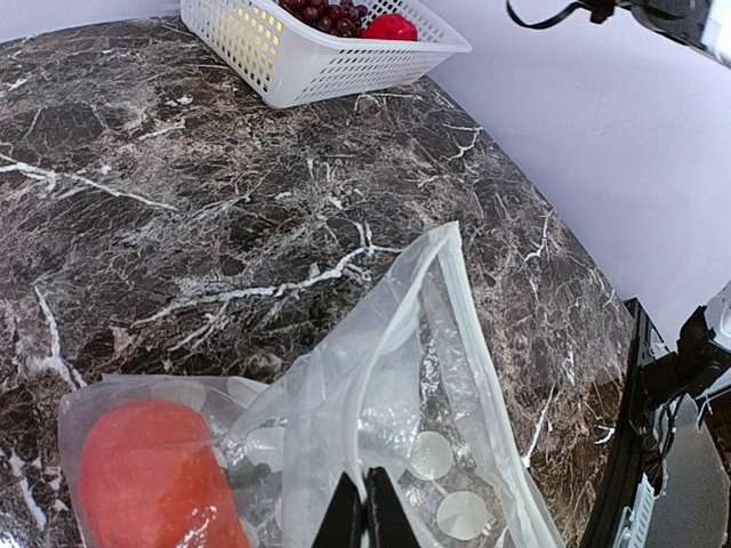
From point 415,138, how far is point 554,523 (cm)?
~43 cm
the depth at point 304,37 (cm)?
~25 cm
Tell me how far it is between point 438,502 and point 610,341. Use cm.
~37 cm
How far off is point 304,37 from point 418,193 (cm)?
~19 cm
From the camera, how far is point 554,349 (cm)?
~37 cm
